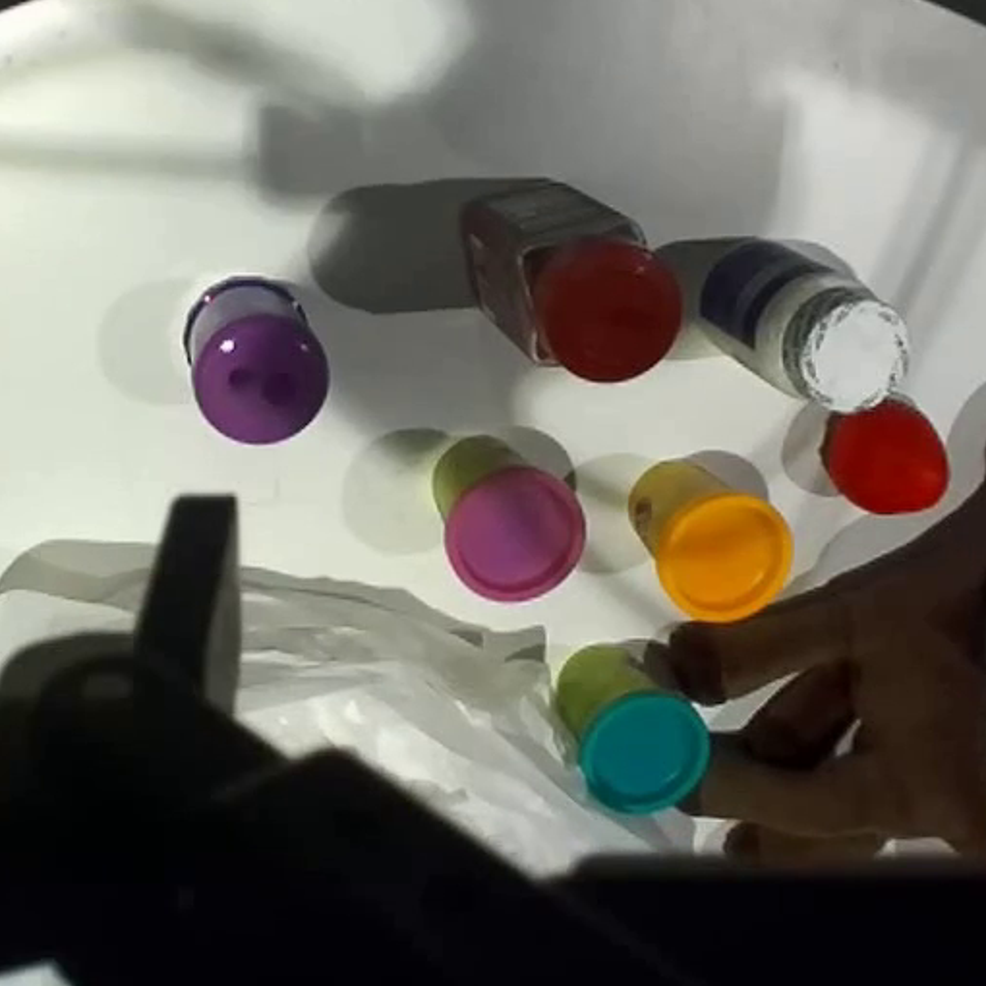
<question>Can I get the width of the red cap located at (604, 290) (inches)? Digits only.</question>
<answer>1.7</answer>
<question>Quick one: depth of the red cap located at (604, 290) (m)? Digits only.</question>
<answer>0.423</answer>
